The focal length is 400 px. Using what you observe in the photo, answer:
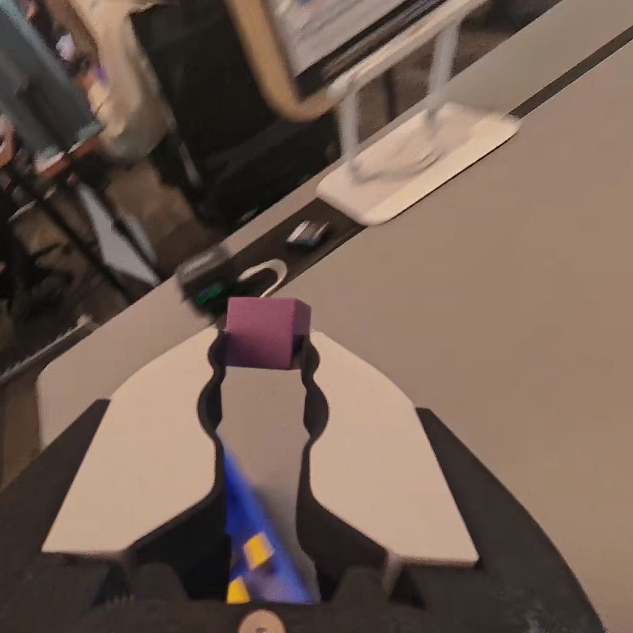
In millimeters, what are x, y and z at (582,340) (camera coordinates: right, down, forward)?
(212, 27, 357)

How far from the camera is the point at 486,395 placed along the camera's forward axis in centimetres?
34.5

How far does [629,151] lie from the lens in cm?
49.0

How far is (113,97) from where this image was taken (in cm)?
107.3

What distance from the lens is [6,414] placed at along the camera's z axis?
166.4 centimetres

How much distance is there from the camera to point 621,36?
643mm

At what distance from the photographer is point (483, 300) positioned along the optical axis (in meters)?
0.413

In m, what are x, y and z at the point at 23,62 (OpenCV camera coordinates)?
(-0.695, -0.578, 0.922)

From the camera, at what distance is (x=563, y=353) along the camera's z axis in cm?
35.4

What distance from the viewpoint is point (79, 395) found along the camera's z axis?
490 millimetres

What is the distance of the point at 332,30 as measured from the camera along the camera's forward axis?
1.396 ft

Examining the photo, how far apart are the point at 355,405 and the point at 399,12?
48.3 centimetres

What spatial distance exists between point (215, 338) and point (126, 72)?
1207 millimetres

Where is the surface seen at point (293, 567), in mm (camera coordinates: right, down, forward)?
(-20, 200, 286)
